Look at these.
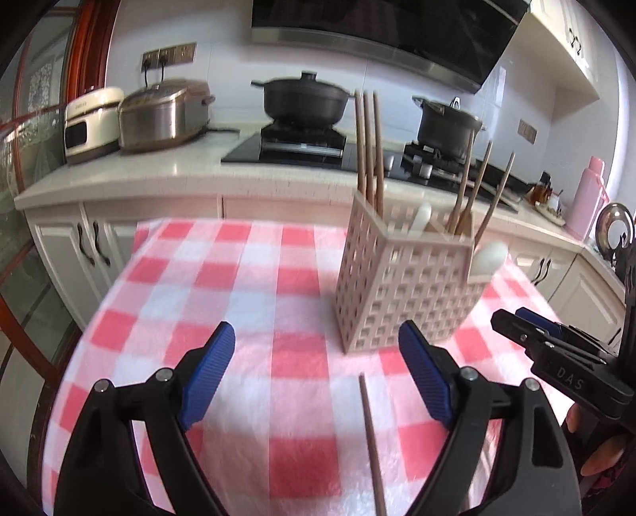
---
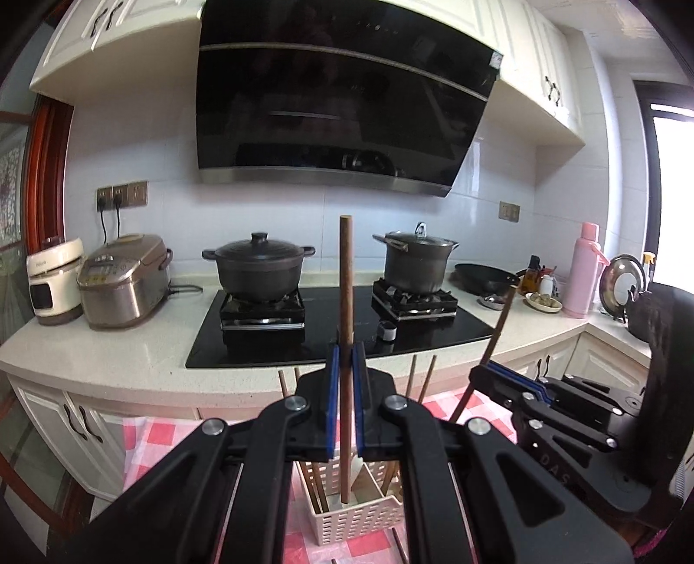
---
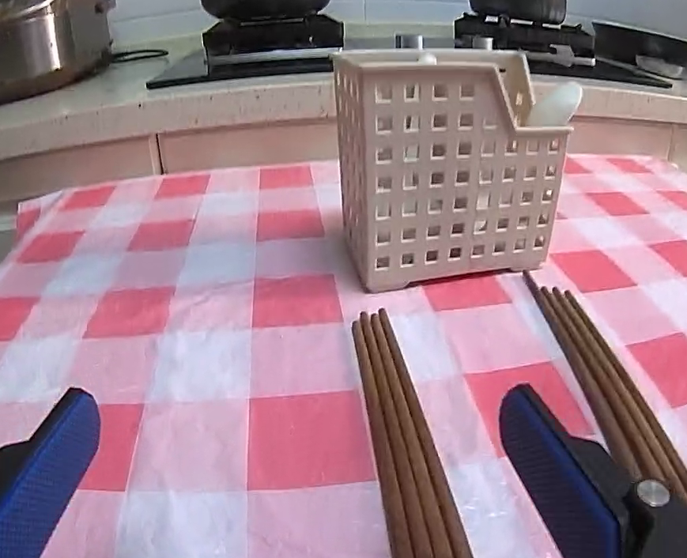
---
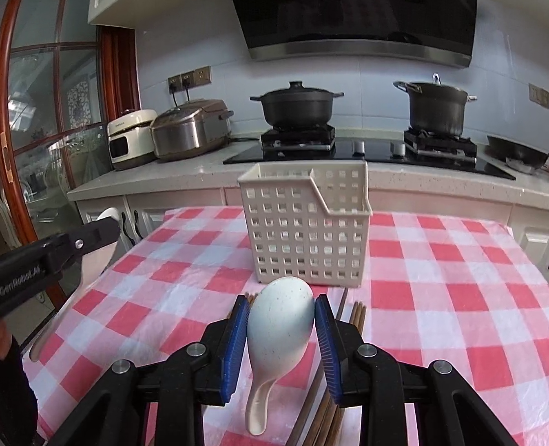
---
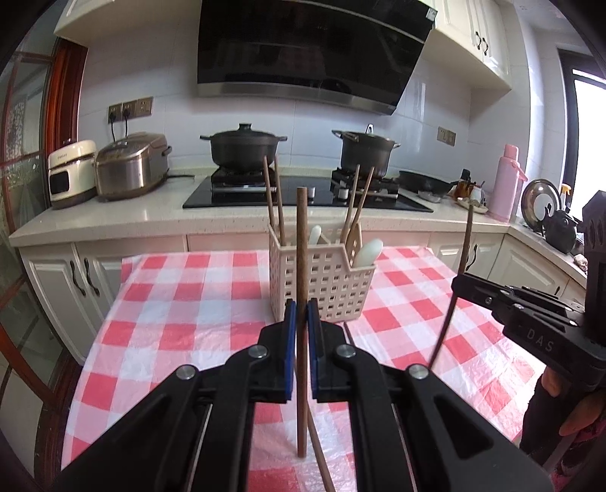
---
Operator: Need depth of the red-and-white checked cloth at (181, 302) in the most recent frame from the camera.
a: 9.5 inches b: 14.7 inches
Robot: b: 14.7 inches
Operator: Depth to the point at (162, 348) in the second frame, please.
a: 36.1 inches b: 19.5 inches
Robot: b: 19.5 inches
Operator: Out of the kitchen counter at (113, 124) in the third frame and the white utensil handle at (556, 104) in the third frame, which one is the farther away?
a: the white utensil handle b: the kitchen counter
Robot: b: the kitchen counter
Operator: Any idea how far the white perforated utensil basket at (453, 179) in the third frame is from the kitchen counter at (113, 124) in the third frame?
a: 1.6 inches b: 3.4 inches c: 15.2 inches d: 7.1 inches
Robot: c: 15.2 inches
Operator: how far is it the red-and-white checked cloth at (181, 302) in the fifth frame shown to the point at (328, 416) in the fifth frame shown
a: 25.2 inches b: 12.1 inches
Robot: b: 12.1 inches
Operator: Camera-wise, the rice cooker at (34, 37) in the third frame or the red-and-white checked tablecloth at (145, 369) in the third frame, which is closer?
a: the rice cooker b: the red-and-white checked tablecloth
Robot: b: the red-and-white checked tablecloth
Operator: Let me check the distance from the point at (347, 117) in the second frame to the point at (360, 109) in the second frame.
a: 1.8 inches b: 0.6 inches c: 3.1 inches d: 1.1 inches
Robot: a: 1.8 inches
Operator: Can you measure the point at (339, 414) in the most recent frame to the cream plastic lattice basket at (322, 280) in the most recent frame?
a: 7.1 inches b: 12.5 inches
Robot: a: 7.1 inches
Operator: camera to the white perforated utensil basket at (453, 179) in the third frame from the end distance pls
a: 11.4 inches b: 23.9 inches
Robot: a: 11.4 inches
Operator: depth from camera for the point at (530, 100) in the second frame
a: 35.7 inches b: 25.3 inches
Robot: b: 25.3 inches
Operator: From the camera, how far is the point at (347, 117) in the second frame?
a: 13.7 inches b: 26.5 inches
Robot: b: 26.5 inches
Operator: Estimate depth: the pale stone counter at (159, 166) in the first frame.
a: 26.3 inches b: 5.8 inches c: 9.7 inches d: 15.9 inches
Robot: d: 15.9 inches
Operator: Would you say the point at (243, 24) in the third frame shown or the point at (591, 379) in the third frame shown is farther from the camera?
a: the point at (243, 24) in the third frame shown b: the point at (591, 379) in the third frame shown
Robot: a: the point at (243, 24) in the third frame shown
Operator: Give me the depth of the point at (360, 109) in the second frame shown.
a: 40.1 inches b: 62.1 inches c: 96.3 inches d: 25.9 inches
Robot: d: 25.9 inches
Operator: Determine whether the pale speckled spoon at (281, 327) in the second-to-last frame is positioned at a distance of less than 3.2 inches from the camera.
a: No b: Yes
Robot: a: No
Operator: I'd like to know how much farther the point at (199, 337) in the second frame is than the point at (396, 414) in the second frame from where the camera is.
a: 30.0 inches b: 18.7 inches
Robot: b: 18.7 inches
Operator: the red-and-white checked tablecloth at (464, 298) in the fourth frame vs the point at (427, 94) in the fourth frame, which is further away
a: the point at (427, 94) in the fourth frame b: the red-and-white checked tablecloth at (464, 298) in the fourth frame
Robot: a: the point at (427, 94) in the fourth frame
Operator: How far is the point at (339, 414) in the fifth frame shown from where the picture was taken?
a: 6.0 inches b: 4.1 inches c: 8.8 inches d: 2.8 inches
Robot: c: 8.8 inches
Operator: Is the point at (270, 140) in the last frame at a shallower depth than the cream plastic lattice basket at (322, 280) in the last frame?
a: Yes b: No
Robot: b: No
